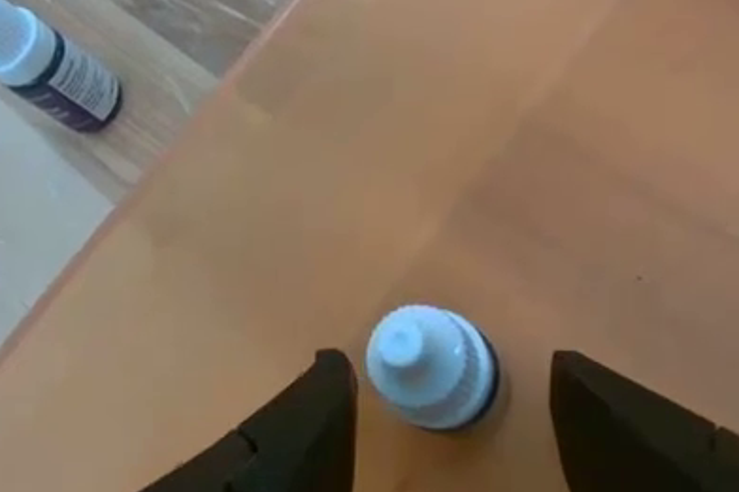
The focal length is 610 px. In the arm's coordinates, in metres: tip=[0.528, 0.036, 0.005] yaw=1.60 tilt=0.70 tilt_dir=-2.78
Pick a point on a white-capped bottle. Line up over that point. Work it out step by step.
White-capped bottle: pixel (19, 49)
Where the gripper would land: (455, 371)
Offset right in the picture ≈ -0.095 m
Offset up in the picture ≈ 0.074 m
Picture right, in the arm's axes = (cos(yaw), sin(yaw)) = (cos(1.60), sin(1.60)) = (-0.029, 1.000)
Picture up, in the arm's axes = (-sin(yaw), cos(yaw)) = (-1.000, -0.029)
Move = offset right × picture right + offset up × picture up = -0.095 × (-0.029, 1.000) + 0.074 × (-1.000, -0.029) = (-0.071, -0.097) m
Target = tip + move = (0.528, 0.036) + (-0.071, -0.097) = (0.457, -0.061) m
Length of the move = √((-0.071)² + (-0.097)²) = 0.120 m
Lined up before moving (within 0.02 m)? 0.120 ≥ 0.02, so no
